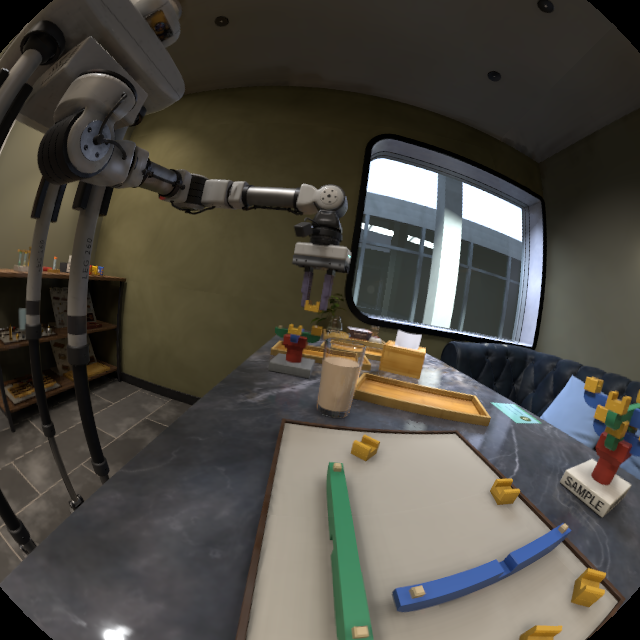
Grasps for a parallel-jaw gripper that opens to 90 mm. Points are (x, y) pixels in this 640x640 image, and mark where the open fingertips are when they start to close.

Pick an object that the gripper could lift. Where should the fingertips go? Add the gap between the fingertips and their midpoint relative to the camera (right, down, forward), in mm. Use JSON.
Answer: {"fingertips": [[487, 559], [506, 588]], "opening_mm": 39, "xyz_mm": [149, 213, 92]}

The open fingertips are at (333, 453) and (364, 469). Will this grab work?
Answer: No

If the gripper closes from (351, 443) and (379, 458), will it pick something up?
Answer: Yes

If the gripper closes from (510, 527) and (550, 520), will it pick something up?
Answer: No

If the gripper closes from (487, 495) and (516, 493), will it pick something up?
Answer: Yes

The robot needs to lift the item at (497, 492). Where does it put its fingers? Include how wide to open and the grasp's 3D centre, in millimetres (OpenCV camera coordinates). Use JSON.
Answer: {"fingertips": [[484, 500], [525, 498]], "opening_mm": 67, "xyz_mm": [225, 218, 188]}

